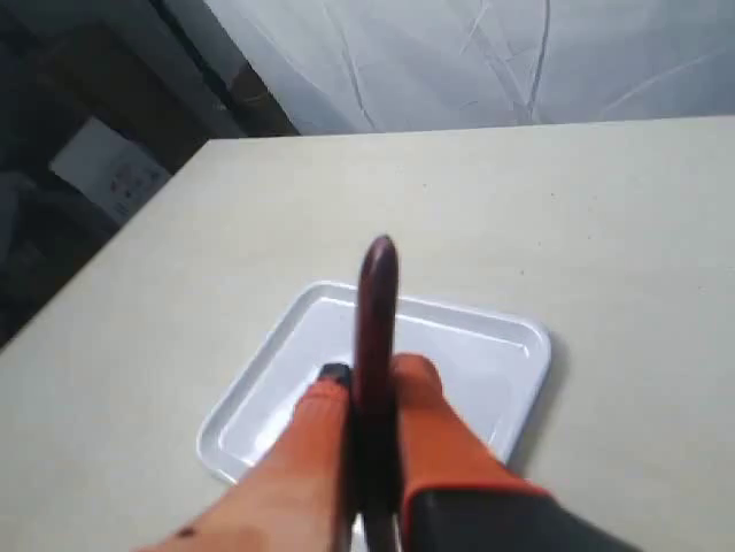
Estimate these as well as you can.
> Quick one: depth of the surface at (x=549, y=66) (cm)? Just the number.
63.3
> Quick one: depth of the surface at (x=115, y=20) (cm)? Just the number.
157.5
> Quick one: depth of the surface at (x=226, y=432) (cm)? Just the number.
47.9
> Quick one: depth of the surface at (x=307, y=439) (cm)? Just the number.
8.7
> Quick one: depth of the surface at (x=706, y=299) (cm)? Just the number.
35.8
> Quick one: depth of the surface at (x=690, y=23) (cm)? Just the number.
51.7
